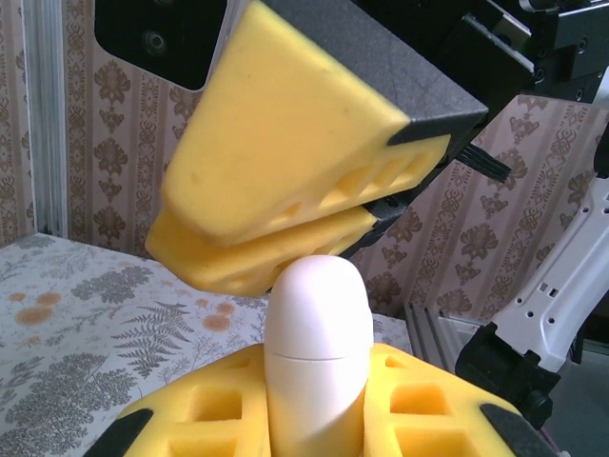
Input: For this image, determine the depth of the lid. Measure in centimeters.
Output: approx. 6.6 cm
Input: Looking at the picture, what's the actual width of the lid? Measure in centimeters.
Output: approx. 1.9 cm
